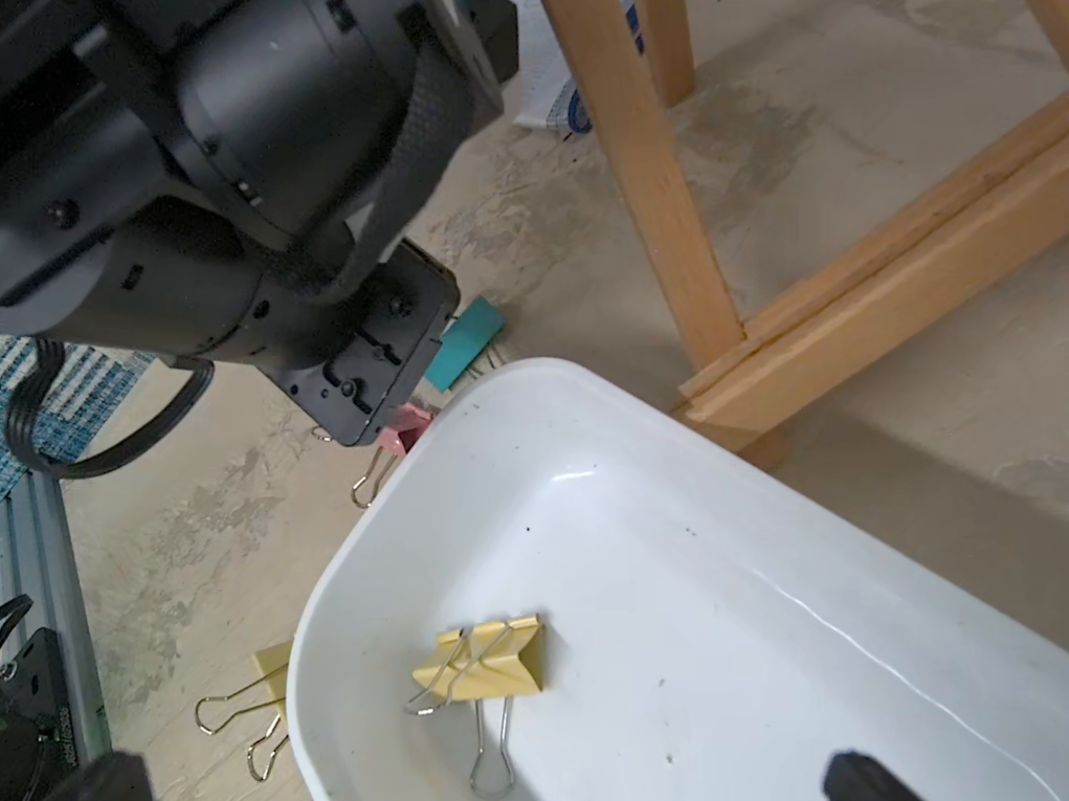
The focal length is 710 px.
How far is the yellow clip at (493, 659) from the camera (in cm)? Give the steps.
Actual span ≈ 5.3 cm
Endpoints: (414, 670), (542, 653)
Span in the image = √((542 − 414)² + (670 − 653)²) = 129 px
Distance from the camera = focal length × actual span ÷ span in the image = 710 × 5.3 ÷ 129 = 29.2 cm
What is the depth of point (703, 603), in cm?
25.6
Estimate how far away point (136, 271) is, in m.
0.155
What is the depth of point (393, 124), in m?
0.151
